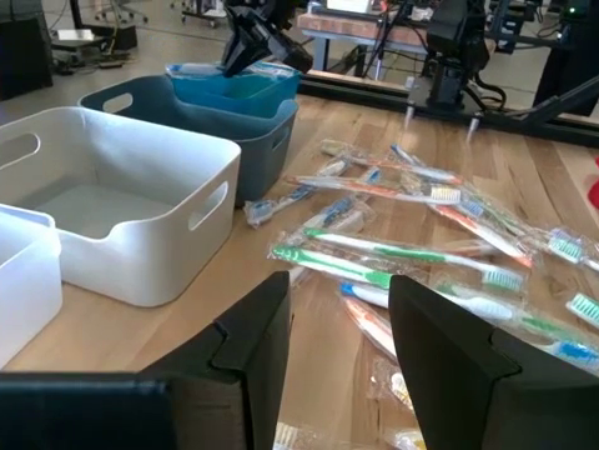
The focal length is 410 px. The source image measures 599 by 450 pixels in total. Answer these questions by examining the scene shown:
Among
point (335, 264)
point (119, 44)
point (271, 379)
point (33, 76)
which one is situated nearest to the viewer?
point (271, 379)

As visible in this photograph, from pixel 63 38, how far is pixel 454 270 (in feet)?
15.351

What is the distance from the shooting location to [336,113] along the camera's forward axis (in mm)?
692

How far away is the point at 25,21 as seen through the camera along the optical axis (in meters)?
3.190

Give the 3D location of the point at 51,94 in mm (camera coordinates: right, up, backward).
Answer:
(-2038, 1072, -3334)

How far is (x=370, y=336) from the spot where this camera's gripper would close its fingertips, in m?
0.186

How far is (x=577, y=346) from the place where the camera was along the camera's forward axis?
10.93 inches

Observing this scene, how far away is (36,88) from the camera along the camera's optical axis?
11.219 ft

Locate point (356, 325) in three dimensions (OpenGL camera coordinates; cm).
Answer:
(4.1, -7.3, -29.4)

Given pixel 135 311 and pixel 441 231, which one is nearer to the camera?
pixel 135 311

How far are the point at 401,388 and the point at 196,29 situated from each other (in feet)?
19.584

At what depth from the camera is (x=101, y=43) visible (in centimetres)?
429.9

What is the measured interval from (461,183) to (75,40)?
453.1 centimetres

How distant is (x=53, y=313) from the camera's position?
0.279m

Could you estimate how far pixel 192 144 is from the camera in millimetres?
362

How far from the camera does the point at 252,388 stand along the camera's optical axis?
0.063 meters

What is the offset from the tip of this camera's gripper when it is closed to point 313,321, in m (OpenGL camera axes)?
(-0.001, -0.051, -0.186)

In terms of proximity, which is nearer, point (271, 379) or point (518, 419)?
point (518, 419)

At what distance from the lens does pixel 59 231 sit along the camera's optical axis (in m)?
0.266

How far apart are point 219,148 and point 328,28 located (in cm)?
160.2

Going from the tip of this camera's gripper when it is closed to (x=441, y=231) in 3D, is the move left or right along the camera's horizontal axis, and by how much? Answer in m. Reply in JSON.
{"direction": "right", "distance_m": 0.132}

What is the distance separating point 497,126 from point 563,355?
1.670ft

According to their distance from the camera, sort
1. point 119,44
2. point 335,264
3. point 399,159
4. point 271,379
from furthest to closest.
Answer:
1. point 119,44
2. point 399,159
3. point 335,264
4. point 271,379

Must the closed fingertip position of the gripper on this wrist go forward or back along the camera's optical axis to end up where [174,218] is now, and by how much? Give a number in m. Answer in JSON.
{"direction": "forward", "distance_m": 0.152}

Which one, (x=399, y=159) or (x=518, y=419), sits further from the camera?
(x=399, y=159)

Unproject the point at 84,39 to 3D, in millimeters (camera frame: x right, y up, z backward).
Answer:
(-2133, 1836, -4016)

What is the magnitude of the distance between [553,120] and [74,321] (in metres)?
0.760
